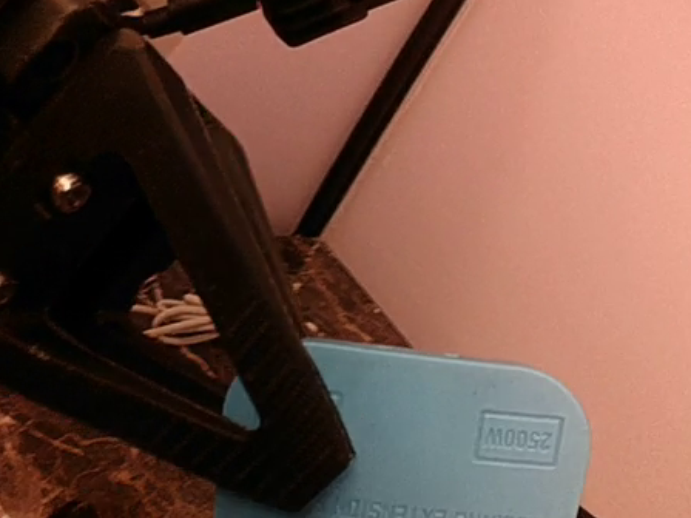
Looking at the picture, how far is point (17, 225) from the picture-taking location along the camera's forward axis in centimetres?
7.1

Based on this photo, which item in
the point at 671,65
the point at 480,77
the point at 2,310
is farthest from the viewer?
the point at 480,77

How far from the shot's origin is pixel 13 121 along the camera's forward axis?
6.8 centimetres

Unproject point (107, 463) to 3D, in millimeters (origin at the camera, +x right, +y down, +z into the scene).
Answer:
(-170, 146, 334)

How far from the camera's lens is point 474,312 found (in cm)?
66.4

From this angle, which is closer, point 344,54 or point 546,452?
point 546,452

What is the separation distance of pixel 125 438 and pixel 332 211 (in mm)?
748

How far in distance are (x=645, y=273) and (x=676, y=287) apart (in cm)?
3.9

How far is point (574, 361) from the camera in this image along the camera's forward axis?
0.574 meters

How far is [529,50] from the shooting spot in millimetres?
613

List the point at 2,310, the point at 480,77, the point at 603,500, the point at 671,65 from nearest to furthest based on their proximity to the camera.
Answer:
the point at 2,310 < the point at 671,65 < the point at 603,500 < the point at 480,77

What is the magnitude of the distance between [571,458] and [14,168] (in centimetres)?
10.0

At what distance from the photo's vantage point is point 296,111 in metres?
0.677

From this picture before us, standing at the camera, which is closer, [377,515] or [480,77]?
[377,515]

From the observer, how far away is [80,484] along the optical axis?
0.307 m

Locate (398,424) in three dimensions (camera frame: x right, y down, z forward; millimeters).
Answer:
(9, 27, 83)

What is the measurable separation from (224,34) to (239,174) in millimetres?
489

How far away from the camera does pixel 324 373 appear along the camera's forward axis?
86mm

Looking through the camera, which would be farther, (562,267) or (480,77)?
(480,77)

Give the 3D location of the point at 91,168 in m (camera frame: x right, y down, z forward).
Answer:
(-0.038, -0.014, 0.072)

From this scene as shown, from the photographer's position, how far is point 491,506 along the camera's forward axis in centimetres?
7.9

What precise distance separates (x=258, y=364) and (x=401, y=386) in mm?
24

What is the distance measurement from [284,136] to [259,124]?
5.1cm
